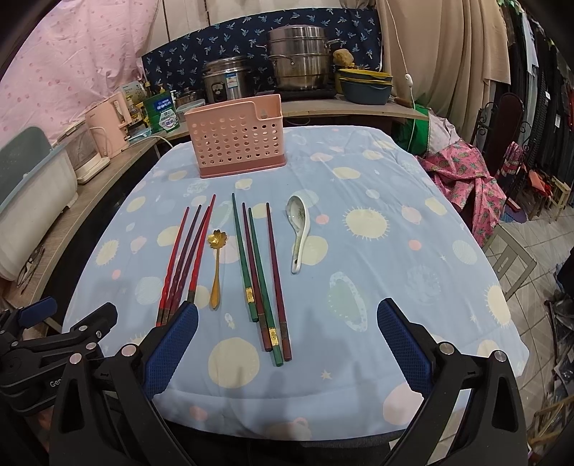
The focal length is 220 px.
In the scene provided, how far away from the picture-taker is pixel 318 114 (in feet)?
2.267

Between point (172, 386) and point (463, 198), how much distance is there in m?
0.941

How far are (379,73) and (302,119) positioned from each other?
46.9 centimetres

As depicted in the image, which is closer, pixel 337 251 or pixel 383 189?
pixel 337 251

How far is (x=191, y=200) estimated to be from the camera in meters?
0.379

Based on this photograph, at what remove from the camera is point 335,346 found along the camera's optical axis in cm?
19.4

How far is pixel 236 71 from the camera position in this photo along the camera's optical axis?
2.604 feet

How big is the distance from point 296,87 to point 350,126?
1.302 feet

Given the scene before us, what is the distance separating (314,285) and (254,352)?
0.098 metres

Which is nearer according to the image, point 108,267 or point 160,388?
point 160,388

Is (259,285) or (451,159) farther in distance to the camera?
(451,159)

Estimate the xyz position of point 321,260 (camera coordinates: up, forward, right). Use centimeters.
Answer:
(-2.4, 26.7, 4.0)

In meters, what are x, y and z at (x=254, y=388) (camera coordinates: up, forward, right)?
(-0.134, 0.170, -0.031)

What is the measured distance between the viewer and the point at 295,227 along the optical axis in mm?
308

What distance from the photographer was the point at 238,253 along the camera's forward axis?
286 mm

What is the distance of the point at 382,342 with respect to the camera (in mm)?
190

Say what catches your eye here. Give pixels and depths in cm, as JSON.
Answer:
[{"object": "blue cloth", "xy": [395, 251], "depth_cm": 26.4}, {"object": "gold flower-shaped spoon", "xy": [217, 267], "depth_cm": 27.2}, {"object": "pink perforated utensil holder", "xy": [239, 138], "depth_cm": 38.3}, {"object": "rice cooker", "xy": [228, 84], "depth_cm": 82.0}, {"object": "white ceramic spoon", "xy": [300, 233], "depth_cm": 29.9}]

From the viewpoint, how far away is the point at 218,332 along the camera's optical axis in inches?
8.32
